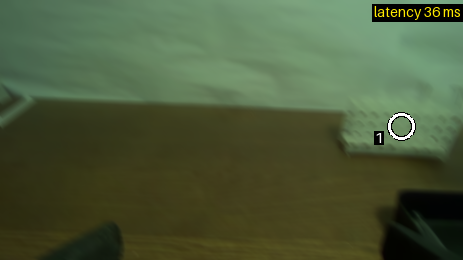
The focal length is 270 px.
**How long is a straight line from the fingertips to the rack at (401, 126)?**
43.9 cm

